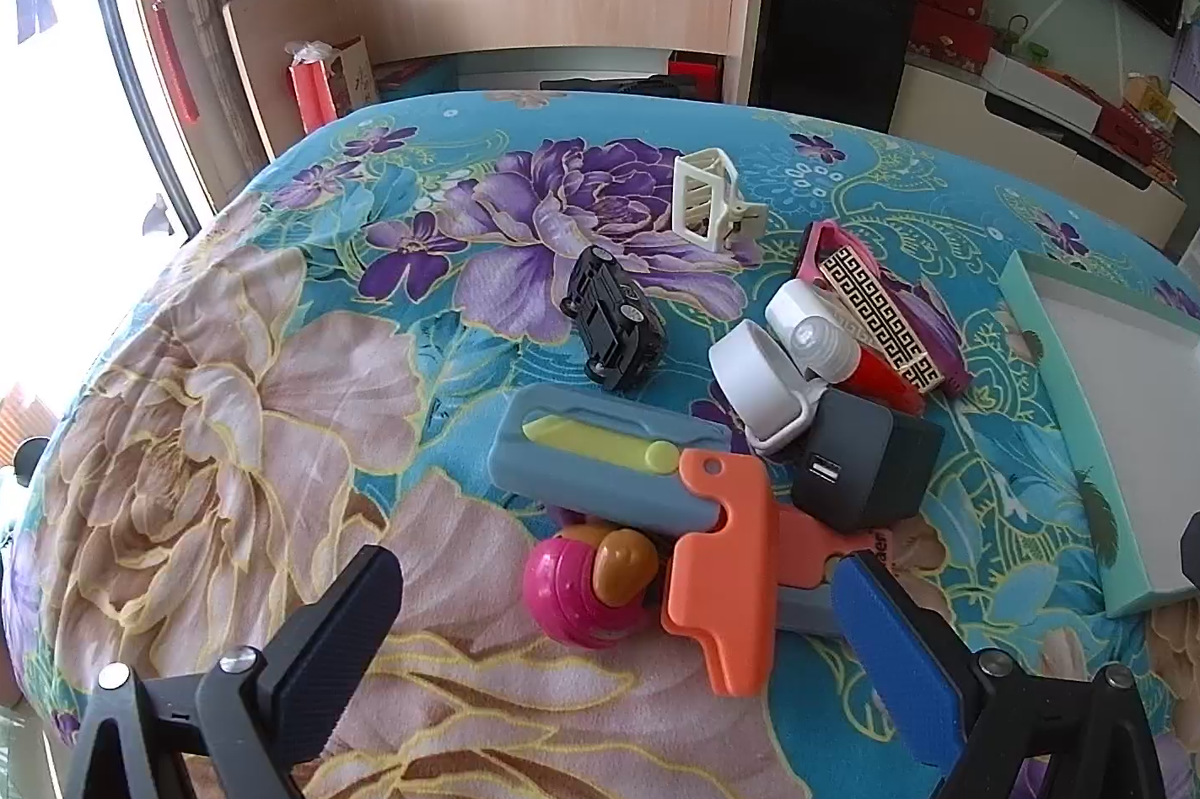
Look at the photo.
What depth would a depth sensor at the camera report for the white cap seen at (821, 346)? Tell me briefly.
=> The depth is 17.3 cm.
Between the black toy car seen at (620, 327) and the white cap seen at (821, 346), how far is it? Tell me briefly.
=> Roughly 7.7 cm.
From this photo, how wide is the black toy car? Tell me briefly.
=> Probably around 3.3 cm.
